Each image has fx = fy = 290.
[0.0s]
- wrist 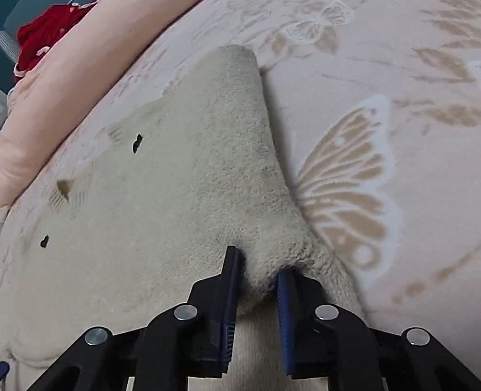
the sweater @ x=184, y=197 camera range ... 17.0 cm
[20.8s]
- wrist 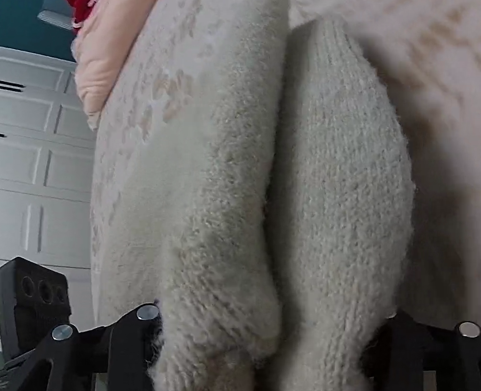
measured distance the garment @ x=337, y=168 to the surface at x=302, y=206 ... 1.7 cm
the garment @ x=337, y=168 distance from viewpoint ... 8.9 cm
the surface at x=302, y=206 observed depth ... 9.0 cm
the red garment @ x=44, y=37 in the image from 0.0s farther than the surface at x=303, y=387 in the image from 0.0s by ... 69.0 cm
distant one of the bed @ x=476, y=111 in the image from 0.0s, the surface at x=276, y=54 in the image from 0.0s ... the surface at x=276, y=54 in the image from 0.0s
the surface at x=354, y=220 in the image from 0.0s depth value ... 12.2 cm
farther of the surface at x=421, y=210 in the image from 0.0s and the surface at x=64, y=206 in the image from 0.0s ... the surface at x=64, y=206 in the image from 0.0s
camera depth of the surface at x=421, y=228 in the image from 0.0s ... 10.2 cm
